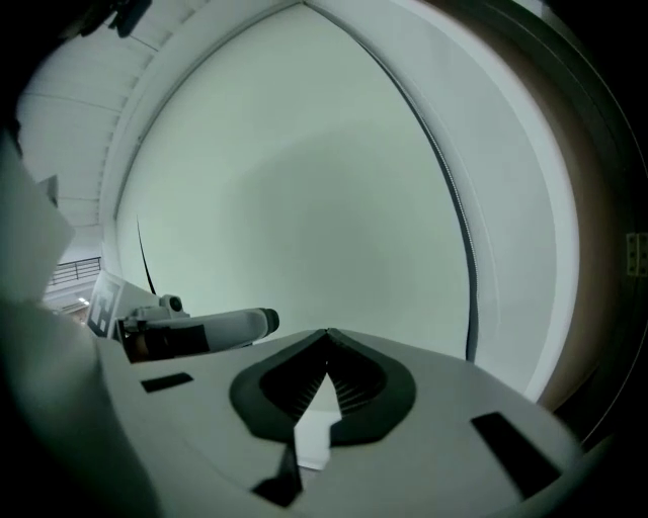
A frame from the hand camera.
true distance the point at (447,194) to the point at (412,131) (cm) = 22.2
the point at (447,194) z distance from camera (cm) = 35.5
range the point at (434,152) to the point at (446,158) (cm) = 3.8
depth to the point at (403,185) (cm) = 37.3
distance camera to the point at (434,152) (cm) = 32.5
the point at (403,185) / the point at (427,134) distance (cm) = 17.9
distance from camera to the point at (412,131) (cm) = 35.0
